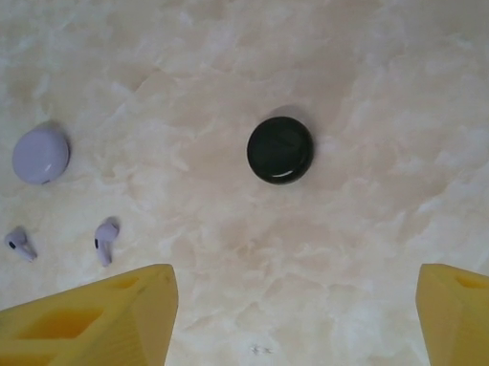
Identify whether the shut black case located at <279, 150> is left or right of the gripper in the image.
left
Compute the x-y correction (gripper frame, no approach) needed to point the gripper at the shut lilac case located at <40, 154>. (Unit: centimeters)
22 cm to the left, then 8 cm down
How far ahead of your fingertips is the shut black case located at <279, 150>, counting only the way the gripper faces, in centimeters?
17 cm
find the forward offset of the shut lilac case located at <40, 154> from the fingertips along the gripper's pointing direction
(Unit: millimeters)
212 mm
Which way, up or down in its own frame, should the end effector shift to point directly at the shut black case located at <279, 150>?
down
